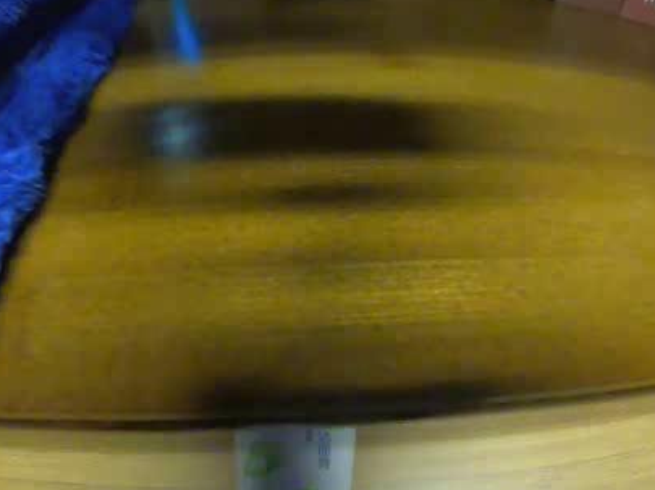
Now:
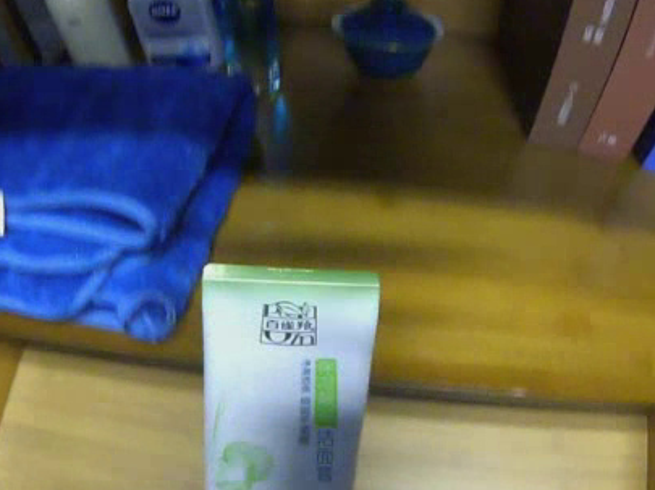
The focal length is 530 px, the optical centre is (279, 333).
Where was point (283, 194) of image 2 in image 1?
[199, 68]
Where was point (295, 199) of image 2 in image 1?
[210, 77]
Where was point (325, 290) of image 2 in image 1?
moved
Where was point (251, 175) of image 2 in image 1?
[135, 57]
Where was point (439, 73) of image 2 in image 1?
out of view
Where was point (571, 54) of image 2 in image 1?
out of view
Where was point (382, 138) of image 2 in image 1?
out of view
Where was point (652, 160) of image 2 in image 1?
out of view
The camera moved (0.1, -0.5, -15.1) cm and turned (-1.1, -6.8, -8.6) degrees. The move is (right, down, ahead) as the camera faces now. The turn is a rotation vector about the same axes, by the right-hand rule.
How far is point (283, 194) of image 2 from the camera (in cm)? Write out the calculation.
Match in image 1: (199, 68)
Lens distortion: too large to triangulate
Depth ≈ 29.3 cm
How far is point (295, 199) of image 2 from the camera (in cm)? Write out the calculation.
Match in image 1: (210, 77)
Lens distortion: too large to triangulate
Depth ≈ 29.1 cm
